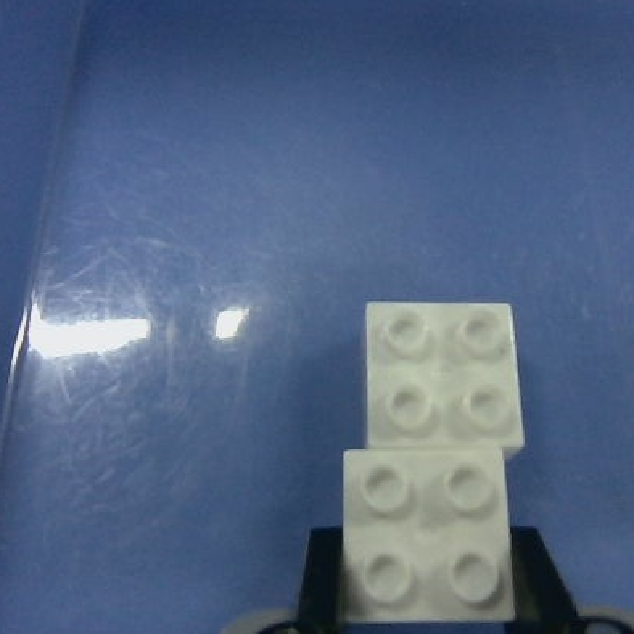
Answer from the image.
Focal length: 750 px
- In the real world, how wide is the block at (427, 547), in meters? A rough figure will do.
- 0.03 meters
